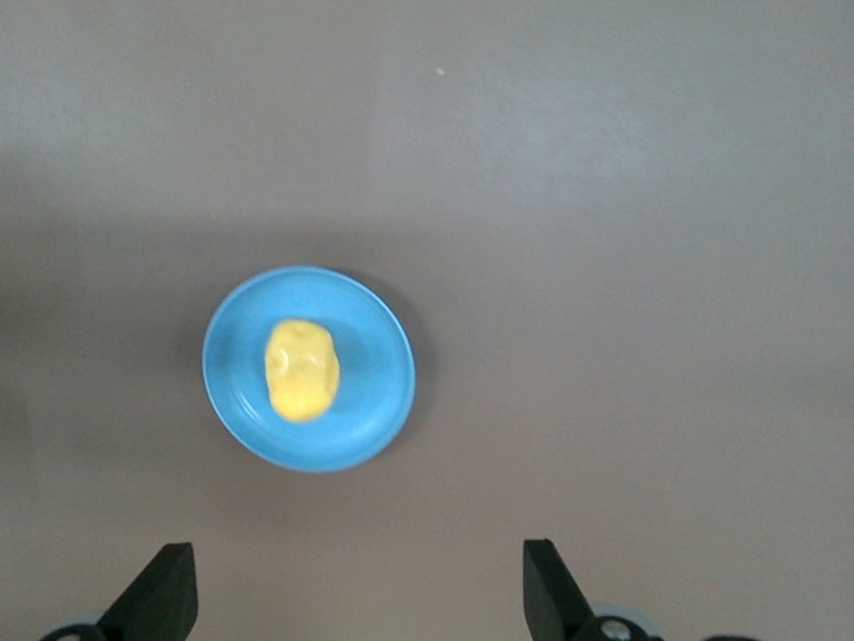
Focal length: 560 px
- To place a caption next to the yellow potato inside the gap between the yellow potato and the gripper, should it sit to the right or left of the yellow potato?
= right
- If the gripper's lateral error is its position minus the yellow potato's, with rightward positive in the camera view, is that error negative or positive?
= positive
